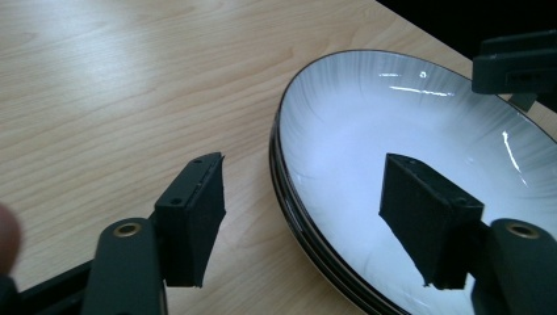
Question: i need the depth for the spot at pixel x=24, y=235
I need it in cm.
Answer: around 13cm

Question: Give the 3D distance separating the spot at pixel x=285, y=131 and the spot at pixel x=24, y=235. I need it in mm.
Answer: around 132mm

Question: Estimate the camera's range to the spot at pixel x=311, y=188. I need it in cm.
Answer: around 15cm

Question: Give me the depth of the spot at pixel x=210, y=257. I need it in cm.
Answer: around 14cm

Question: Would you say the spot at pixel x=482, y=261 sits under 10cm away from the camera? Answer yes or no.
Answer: yes

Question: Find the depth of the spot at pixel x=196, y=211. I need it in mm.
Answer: around 73mm

